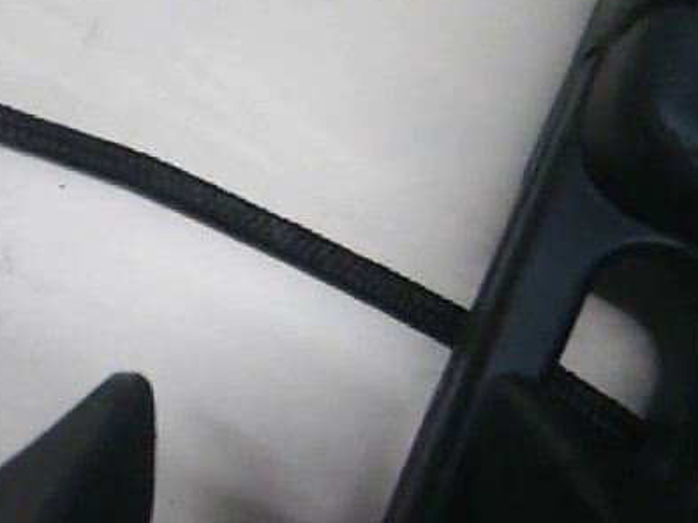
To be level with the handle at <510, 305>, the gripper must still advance 0.021 m.
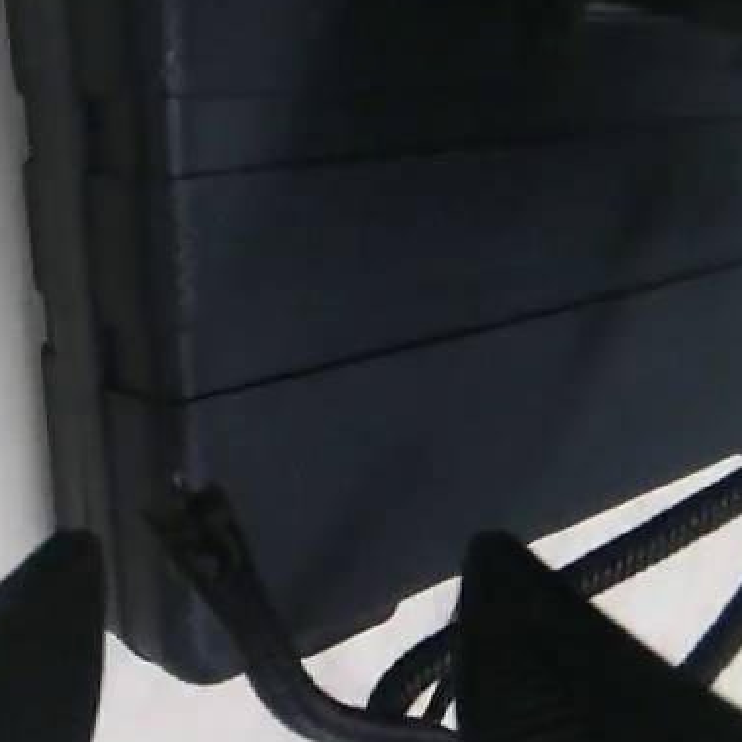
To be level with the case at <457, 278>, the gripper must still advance 0.090 m.
